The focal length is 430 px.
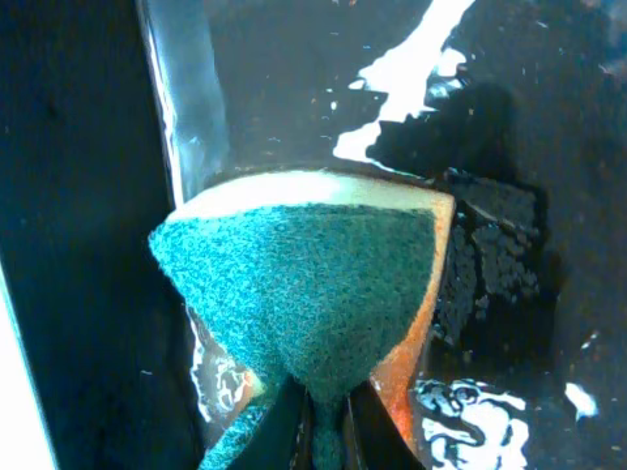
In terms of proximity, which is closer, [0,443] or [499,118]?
[499,118]

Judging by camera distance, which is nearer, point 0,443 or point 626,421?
point 626,421

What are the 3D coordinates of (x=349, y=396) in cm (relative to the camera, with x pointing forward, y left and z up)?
(7.8, -0.7, -3.0)

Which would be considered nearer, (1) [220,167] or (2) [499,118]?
(2) [499,118]

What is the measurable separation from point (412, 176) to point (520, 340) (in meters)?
0.043

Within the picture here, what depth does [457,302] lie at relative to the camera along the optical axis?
0.095 meters

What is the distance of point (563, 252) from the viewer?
3.40 inches

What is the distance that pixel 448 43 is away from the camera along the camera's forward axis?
85 mm

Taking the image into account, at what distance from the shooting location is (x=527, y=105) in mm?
83

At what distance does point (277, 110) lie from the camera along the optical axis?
0.098 m

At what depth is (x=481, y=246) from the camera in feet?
0.298

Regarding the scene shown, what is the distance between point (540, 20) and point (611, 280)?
5.4 centimetres

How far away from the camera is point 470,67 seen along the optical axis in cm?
8.4

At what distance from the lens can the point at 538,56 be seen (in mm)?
81

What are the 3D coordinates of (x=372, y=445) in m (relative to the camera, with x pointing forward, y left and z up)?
(0.060, -0.009, -0.030)

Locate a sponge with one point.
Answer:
(302, 300)

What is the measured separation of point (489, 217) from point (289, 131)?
0.049m

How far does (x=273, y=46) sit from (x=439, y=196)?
0.050m
